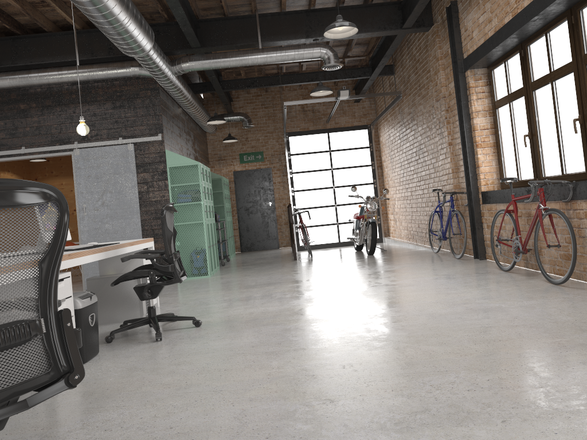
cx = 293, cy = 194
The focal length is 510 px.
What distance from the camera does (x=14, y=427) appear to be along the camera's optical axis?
2447mm

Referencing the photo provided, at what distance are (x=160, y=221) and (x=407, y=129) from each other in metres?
5.20

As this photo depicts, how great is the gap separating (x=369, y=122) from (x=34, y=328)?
40.1 ft

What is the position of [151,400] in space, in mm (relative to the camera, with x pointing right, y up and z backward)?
(-738, -1071, -2640)

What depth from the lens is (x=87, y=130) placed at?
517 cm

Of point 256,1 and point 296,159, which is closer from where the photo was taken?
point 256,1

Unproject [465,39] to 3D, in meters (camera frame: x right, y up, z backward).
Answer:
(2.31, 2.08, -6.83)

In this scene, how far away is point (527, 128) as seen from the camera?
19.4ft

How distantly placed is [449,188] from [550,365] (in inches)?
216

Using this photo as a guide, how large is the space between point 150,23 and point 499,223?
5.83 meters

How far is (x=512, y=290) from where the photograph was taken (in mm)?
4576

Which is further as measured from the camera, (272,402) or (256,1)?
(256,1)

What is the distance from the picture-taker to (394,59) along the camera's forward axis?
10.8 m

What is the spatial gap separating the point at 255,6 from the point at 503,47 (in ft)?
12.1

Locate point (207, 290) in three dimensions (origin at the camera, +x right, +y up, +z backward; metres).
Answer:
(-1.11, -1.24, -6.54)

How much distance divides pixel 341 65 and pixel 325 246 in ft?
21.0

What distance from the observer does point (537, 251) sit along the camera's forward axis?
493 cm

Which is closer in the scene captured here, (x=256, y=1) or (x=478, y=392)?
(x=478, y=392)

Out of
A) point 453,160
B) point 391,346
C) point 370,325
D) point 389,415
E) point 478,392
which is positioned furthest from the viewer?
point 453,160

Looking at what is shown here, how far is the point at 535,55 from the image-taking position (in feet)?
18.3

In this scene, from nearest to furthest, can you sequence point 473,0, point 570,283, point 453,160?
1. point 570,283
2. point 473,0
3. point 453,160

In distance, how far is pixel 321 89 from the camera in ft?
25.6

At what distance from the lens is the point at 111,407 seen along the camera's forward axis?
259cm
